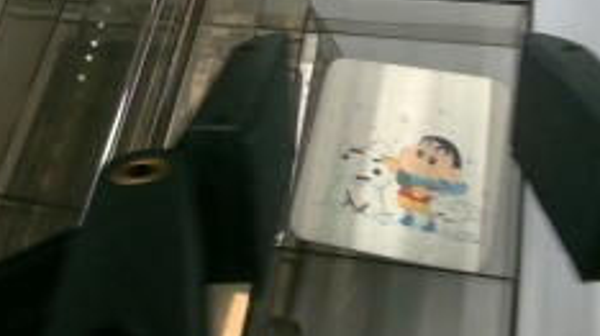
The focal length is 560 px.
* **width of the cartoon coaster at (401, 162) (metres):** 0.057
